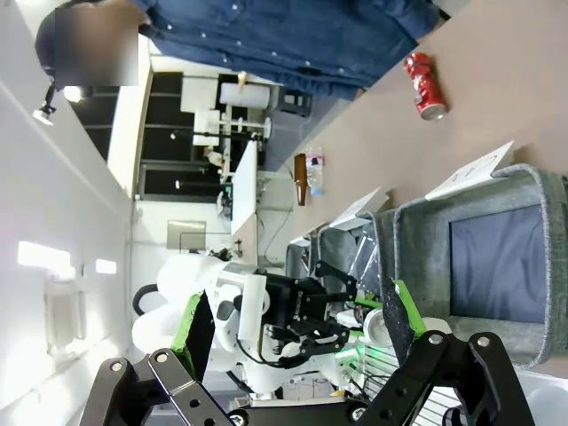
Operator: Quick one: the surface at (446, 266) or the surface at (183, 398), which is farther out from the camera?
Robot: the surface at (446, 266)
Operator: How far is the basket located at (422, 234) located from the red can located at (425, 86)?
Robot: about 27 centimeters
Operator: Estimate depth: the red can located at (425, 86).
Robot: about 51 centimeters
